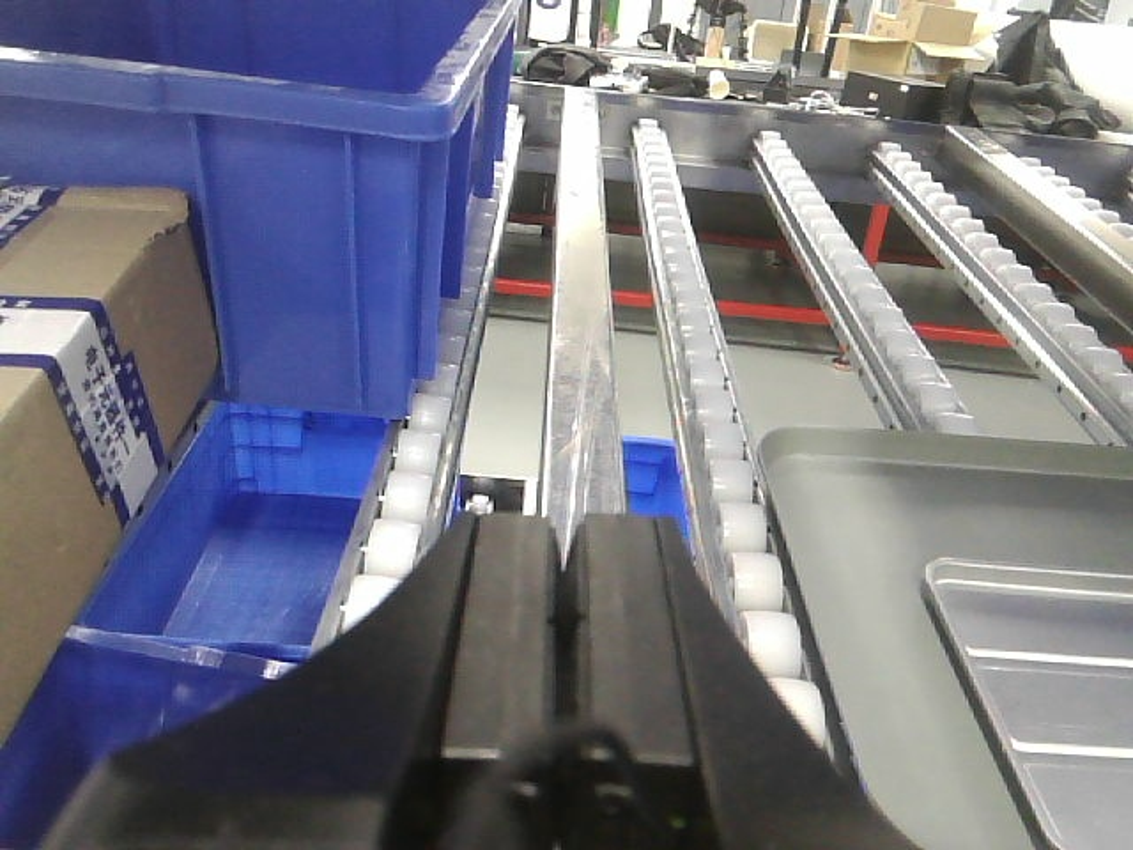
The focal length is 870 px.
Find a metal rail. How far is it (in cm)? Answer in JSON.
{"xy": [1087, 376], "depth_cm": 61.3}
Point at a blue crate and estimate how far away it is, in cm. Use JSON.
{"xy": [328, 131], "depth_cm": 36.2}
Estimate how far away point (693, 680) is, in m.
0.083
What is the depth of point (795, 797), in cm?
6.5
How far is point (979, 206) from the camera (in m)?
1.077
